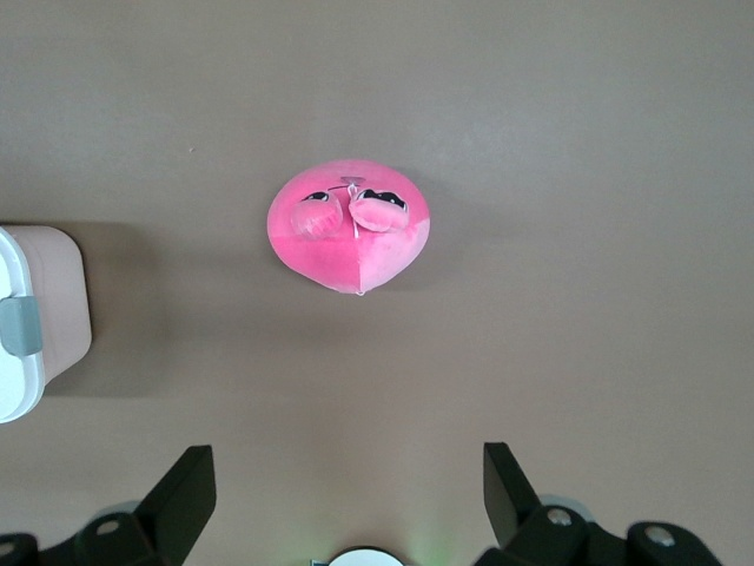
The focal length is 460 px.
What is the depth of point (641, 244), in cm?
59.7
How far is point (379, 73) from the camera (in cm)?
56.2
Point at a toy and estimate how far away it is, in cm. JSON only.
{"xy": [349, 218], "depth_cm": 44.8}
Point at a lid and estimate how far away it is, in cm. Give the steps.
Pixel: (21, 370)
Opposite edges: (22, 250), (22, 415)
Size in the image = 415 − 250 = 165 px
True size ≈ 18.8 cm
Distance = focal length × true size ÷ size in the image = 460 × 18.8 ÷ 165 = 52.4 cm
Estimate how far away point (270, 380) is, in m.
0.656
